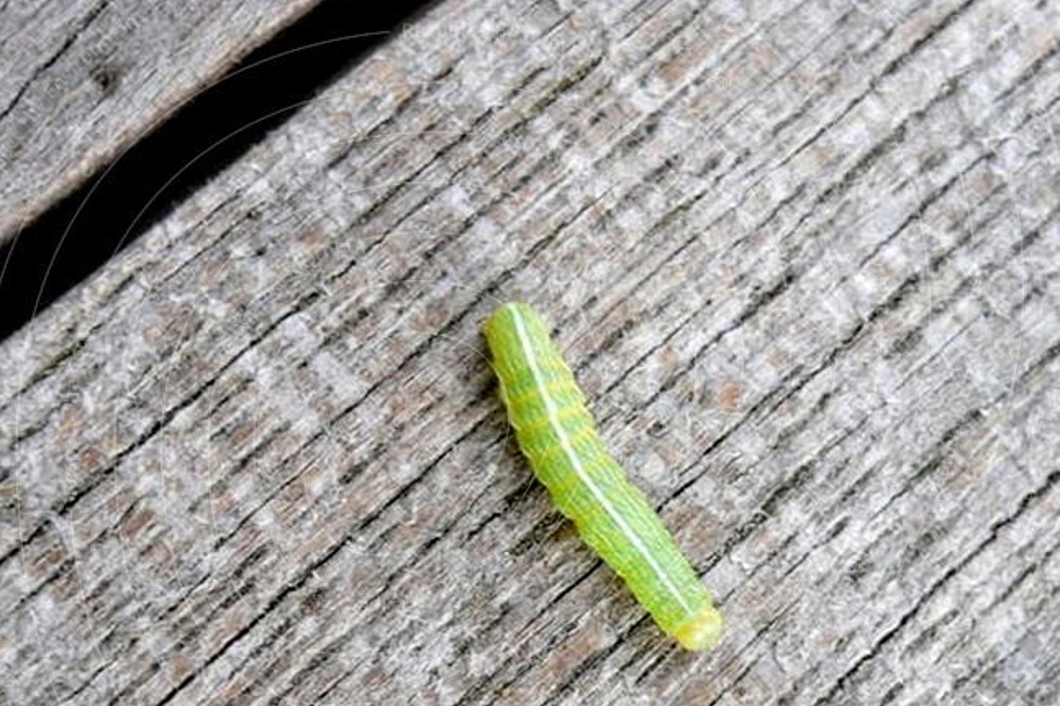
Does the surface at x=48, y=438 fall at a range of less than 30 cm from the camera? Yes or no?
Yes.
Tell me the distance between the camera and the caterpillar body segment at x=592, y=479. In centimeters, please.
15.3 cm.
The surface at x=729, y=285 is how far from the camera in centimeters?
It's 16.1 cm away.
What's the camera depth reading for the surface at x=346, y=33 in centimeters?
16.1 cm.
How far into the scene is the surface at x=942, y=54, counting from the camera in centimeters?
Roughly 16.5 cm from the viewpoint.
